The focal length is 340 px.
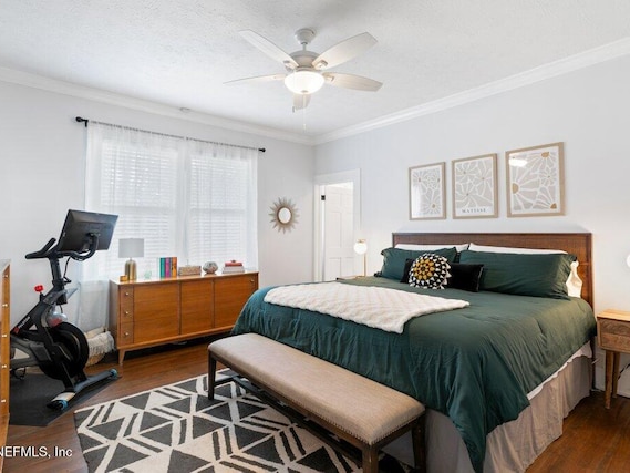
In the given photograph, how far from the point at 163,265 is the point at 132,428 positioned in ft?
6.13

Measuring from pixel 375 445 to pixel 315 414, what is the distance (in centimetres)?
34

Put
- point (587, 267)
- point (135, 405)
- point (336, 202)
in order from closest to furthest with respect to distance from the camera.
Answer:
point (135, 405), point (587, 267), point (336, 202)

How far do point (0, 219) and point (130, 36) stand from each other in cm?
207

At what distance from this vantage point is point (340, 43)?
6.82ft

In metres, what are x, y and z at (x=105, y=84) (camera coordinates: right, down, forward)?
(-2.10, -1.52, 3.34)

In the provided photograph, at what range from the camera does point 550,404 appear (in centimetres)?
214

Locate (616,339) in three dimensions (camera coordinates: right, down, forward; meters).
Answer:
(2.15, 0.74, 2.52)

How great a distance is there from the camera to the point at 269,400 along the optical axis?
222cm

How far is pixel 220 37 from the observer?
2.53m

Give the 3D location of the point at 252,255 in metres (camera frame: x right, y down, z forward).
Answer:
(-0.87, 0.26, 4.72)

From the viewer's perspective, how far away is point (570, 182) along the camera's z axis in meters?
3.09

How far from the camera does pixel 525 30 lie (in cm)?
254

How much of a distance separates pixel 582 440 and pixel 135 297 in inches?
147

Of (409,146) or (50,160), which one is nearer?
(50,160)

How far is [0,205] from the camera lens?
301 centimetres

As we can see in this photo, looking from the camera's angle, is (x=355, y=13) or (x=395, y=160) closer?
(x=355, y=13)

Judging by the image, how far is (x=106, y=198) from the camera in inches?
140

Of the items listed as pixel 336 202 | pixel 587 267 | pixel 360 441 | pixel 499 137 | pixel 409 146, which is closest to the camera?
pixel 360 441

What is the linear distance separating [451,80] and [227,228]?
3.09 metres

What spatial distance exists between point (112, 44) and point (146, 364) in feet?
9.39

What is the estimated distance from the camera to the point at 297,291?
271 centimetres

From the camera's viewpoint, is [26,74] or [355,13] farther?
[26,74]
